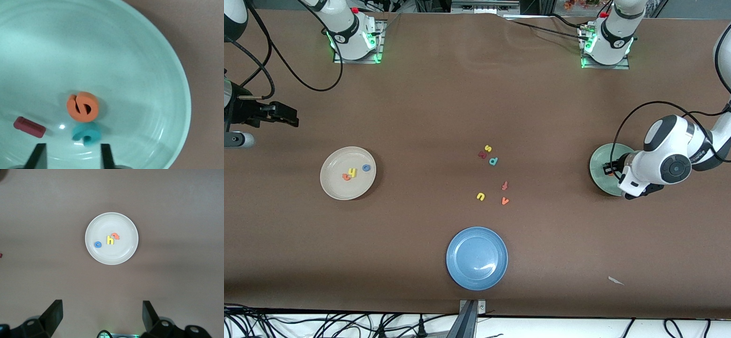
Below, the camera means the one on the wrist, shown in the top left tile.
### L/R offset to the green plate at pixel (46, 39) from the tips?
left by 0.019 m

